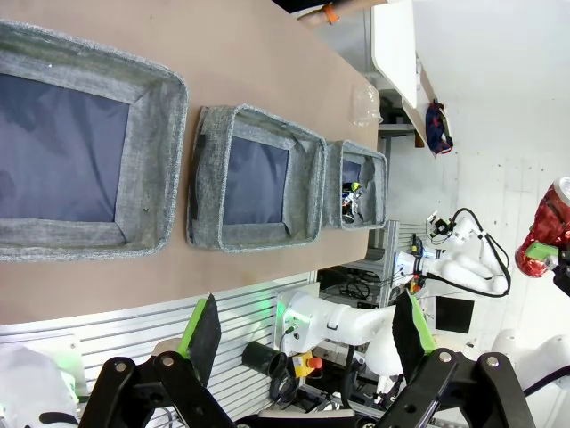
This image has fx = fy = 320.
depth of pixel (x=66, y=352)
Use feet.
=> 1.5 ft
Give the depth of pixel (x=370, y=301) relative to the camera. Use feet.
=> 7.0 ft
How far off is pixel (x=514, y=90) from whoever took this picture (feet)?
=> 8.0 ft
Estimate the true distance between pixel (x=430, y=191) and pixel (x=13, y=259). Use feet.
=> 12.0 ft
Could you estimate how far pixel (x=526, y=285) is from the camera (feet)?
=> 8.8 ft
